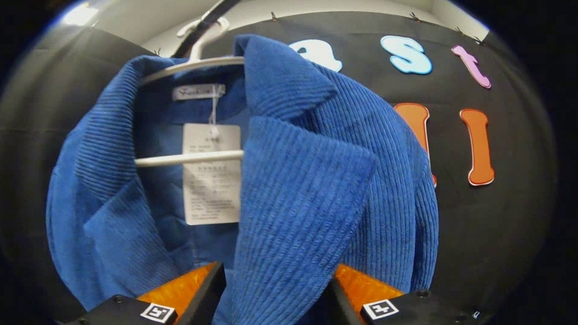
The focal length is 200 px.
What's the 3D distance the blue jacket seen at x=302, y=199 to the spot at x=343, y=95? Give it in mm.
99 mm
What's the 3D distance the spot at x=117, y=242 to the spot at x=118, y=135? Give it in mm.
96 mm
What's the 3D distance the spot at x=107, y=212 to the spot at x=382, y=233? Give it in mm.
208 mm
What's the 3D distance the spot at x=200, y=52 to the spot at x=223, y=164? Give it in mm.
134 mm
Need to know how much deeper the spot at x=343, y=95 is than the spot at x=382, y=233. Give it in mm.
21 mm
